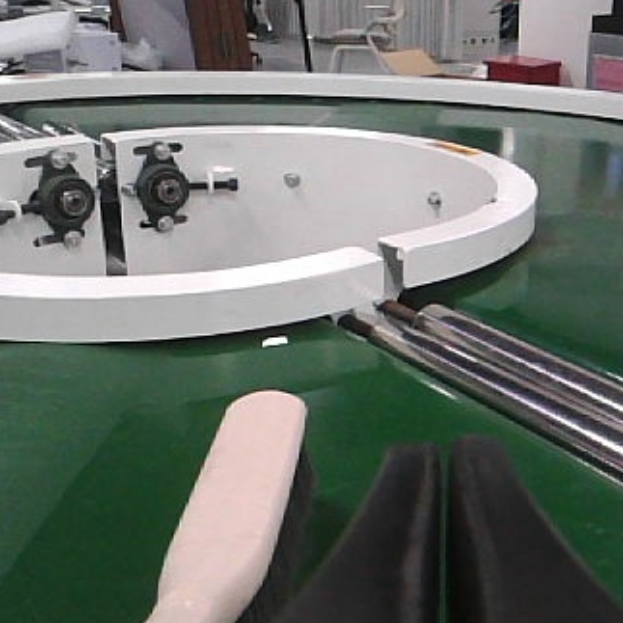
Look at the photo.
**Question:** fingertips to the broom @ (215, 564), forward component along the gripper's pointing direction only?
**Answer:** ~6.4in

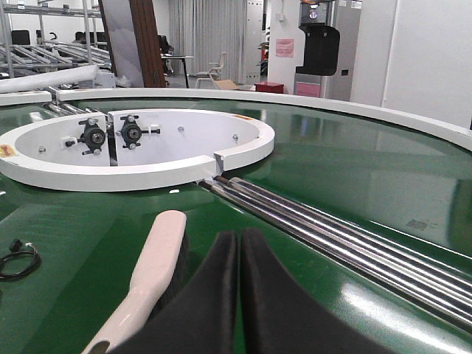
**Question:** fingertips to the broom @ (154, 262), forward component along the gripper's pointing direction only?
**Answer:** ~7.3in

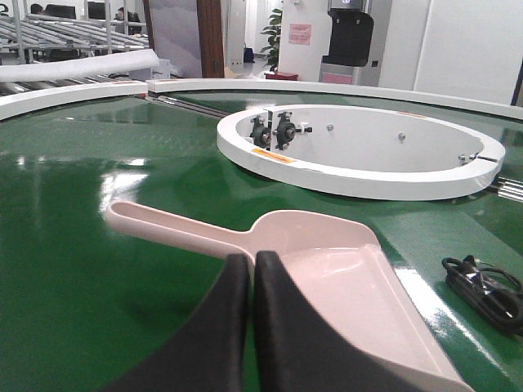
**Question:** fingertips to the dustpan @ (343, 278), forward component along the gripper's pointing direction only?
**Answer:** ~9.8in

